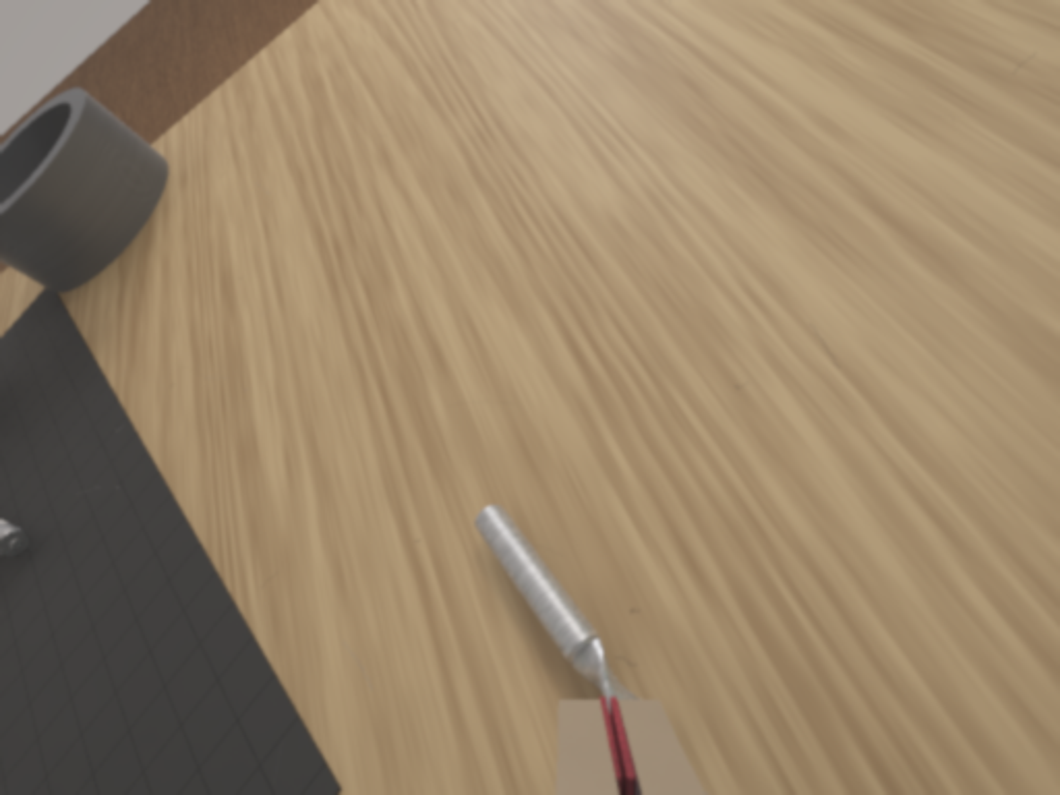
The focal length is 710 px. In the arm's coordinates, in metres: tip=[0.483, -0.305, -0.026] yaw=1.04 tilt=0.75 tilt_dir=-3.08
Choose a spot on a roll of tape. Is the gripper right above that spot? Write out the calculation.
Roll of tape: at (73, 191)
Where the gripper would land if lowered straight down: (657, 752)
Offset right in the picture ≈ -0.258 m
Offset up in the picture ≈ 0.246 m
Picture right, in the arm's axes = (cos(yaw), sin(yaw)) = (cos(1.04), sin(1.04)) = (0.506, 0.862)
Picture up, in the arm's axes = (-sin(yaw), cos(yaw)) = (-0.862, 0.506)
Move = offset right × picture right + offset up × picture up = -0.258 × (0.506, 0.862) + 0.246 × (-0.862, 0.506) = (-0.343, -0.098) m
Target = tip + move = (0.483, -0.305) + (-0.343, -0.098) = (0.140, -0.403) m
Length of the move = √((-0.343)² + (-0.098)²) = 0.357 m
Lined up (within 0.02 m)? 0.357 ≥ 0.02, so no
